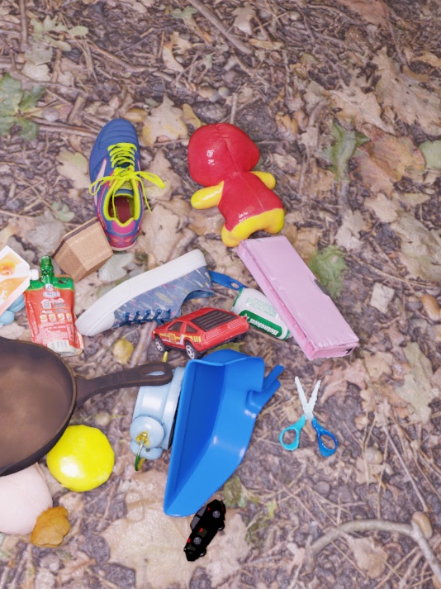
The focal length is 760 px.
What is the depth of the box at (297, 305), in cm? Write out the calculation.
Edges: (257, 238), (338, 356)
Actual size: about 21.9 cm
Apparent size = sqrt((338 - 257)^2 + (356 - 238)^2) = 143 px
Distance = focal length * actual size / apparent size = 760 * 21.9 / 143 = 116.4 cm
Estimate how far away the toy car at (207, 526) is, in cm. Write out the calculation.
Edges: (224, 503), (185, 557)
Actual size: about 9.1 cm
Apparent size = sqrt((224 - 185)^2 + (557 - 503)^2) = 67 px
Distance = focal length * actual size / apparent size = 760 * 9.1 / 67 = 103.2 cm
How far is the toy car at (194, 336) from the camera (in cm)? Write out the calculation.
Edges: (158, 350), (238, 314)
Actual size: about 12.5 cm
Apparent size = sqrt((238 - 158)^2 + (350 - 314)^2) = 88 px
Distance = focal length * actual size / apparent size = 760 * 12.5 / 88 = 108.0 cm
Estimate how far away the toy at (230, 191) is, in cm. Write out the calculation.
Edges: (199, 127), (237, 246)
Actual size: about 20.4 cm
Apparent size = sqrt((237 - 199)^2 + (246 - 127)^2) = 125 px
Distance = focal length * actual size / apparent size = 760 * 20.4 / 125 = 124.0 cm
